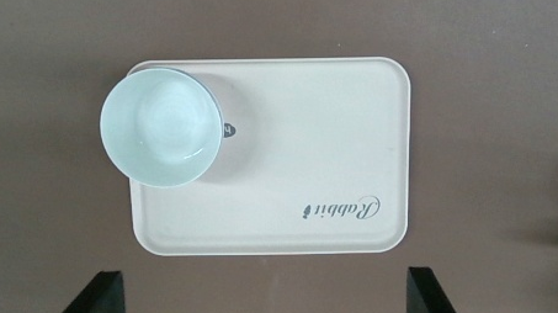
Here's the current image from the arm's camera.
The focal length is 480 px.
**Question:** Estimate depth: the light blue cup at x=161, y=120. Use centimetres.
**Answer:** 50.4 cm.

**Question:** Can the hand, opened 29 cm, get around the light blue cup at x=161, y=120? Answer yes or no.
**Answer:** Yes.

